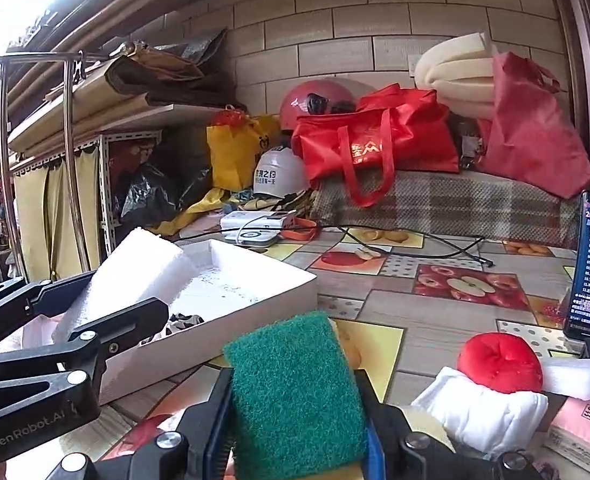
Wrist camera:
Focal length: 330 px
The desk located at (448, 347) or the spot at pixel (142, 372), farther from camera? The desk located at (448, 347).
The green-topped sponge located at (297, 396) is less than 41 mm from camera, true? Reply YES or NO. NO.
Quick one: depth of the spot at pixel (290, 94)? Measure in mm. 968 mm.
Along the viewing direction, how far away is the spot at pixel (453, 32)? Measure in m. 0.861 m.
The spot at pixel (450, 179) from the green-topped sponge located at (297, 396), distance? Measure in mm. 724 mm.
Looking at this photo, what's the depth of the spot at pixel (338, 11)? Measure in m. 0.999 m.
